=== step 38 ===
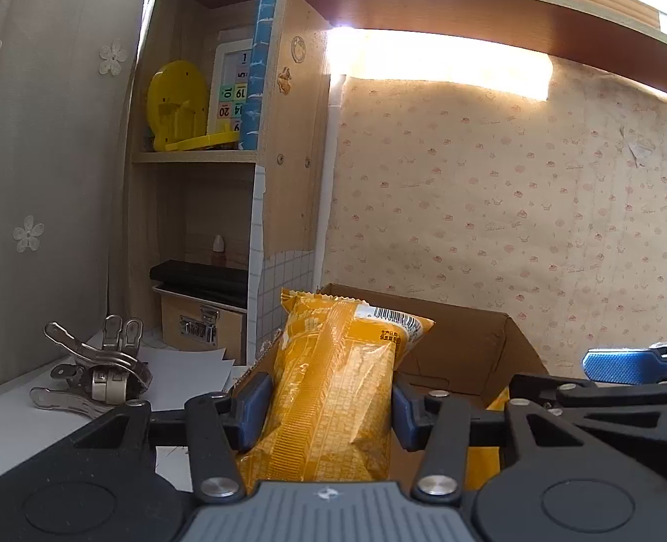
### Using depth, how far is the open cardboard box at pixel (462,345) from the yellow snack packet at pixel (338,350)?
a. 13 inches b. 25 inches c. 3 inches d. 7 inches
a. 13 inches

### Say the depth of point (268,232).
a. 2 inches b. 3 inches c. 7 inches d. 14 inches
d. 14 inches

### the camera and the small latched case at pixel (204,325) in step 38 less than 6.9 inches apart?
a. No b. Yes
a. No

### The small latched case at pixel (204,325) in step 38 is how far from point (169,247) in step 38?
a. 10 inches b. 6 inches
b. 6 inches

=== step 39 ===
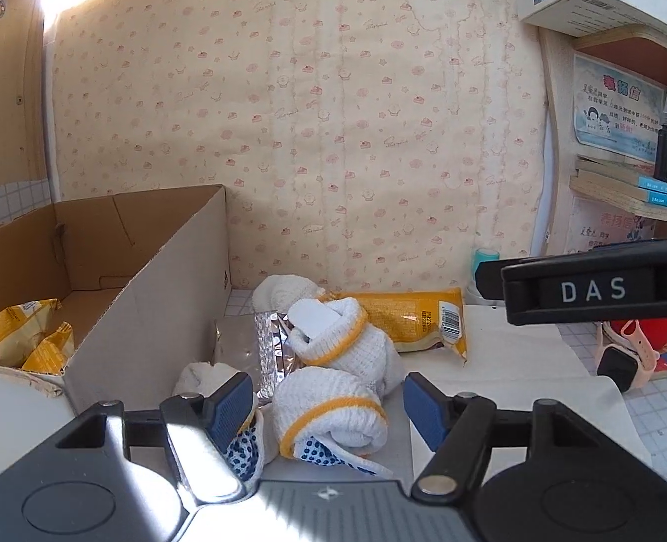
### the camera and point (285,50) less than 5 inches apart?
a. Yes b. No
b. No

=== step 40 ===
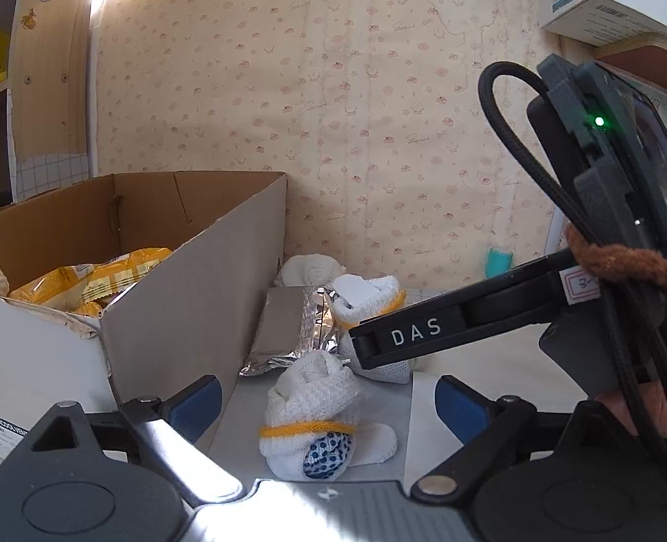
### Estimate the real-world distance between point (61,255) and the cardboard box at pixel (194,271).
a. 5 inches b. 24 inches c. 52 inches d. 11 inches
d. 11 inches

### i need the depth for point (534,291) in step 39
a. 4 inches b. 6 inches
a. 4 inches

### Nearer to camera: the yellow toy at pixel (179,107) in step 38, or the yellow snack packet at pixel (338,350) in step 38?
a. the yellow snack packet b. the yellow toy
a. the yellow snack packet

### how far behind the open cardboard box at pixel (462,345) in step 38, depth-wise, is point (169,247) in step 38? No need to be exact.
3 inches

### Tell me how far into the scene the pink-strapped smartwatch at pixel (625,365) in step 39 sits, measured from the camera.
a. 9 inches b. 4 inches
a. 9 inches

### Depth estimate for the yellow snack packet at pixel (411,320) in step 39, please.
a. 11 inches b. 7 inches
a. 11 inches

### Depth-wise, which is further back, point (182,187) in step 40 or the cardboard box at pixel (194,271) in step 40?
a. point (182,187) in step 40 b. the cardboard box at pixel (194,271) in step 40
a. point (182,187) in step 40

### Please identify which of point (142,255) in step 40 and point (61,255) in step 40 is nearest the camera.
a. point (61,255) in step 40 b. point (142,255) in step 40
b. point (142,255) in step 40

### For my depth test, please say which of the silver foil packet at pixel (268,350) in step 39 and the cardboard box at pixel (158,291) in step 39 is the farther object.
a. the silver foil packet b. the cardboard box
a. the silver foil packet

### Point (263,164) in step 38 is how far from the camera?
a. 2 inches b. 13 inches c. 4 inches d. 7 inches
b. 13 inches

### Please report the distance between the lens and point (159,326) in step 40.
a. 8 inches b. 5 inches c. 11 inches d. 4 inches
b. 5 inches

